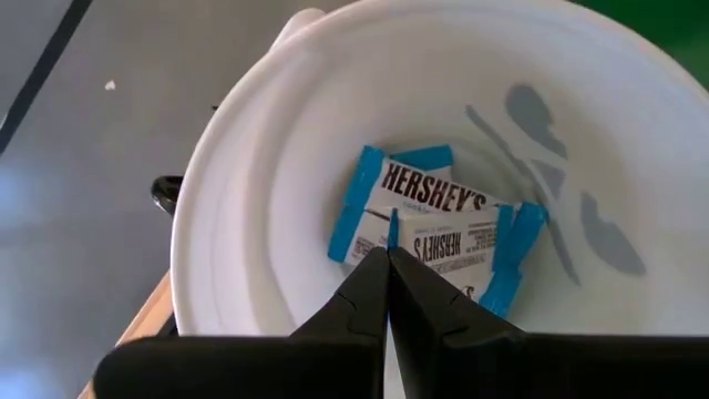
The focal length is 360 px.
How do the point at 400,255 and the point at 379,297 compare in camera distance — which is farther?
the point at 400,255

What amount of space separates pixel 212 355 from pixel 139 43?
1.548 meters

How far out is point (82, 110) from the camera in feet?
4.318

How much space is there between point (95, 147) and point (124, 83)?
262mm

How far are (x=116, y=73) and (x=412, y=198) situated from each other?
4.925ft

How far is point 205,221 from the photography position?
123 millimetres

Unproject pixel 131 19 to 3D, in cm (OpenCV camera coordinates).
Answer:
(-80.1, -65.0, 126.0)

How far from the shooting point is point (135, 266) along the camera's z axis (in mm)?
1287

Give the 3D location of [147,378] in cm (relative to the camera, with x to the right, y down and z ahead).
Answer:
(-2.1, 1.8, 3.6)

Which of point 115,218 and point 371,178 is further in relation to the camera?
point 115,218

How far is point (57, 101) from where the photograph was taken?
1339 mm

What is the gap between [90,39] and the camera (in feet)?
4.260

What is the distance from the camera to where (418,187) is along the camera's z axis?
16.2 centimetres

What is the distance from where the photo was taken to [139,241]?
1283 mm

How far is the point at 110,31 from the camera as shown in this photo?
4.196ft

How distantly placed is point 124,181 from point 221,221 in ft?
4.609

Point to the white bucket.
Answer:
(277, 166)

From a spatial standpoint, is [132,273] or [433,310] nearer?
[433,310]
